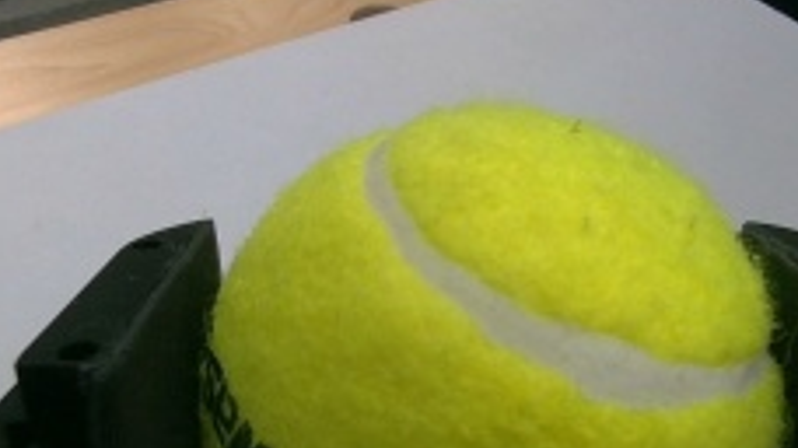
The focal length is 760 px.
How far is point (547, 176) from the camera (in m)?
0.08
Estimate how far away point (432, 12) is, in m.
0.47
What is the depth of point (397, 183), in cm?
7.7
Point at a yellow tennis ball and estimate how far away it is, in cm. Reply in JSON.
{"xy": [491, 390], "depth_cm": 6.8}
